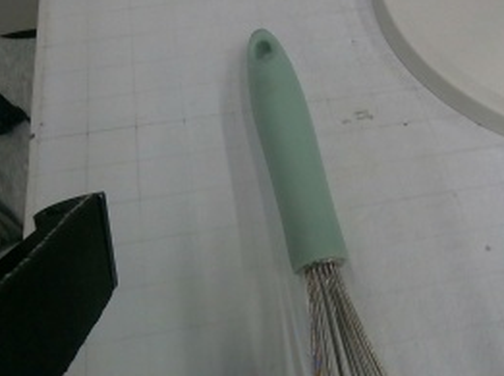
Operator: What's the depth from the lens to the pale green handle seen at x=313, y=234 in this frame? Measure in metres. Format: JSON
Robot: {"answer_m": 0.154}
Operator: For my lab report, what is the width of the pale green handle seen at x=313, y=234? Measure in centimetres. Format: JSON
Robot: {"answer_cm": 2.1}
